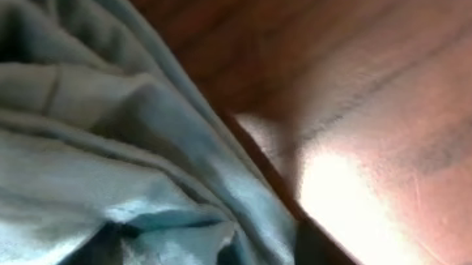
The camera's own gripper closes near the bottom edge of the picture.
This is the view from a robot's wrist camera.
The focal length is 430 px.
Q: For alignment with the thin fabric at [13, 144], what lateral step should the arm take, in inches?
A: left 1.3 in
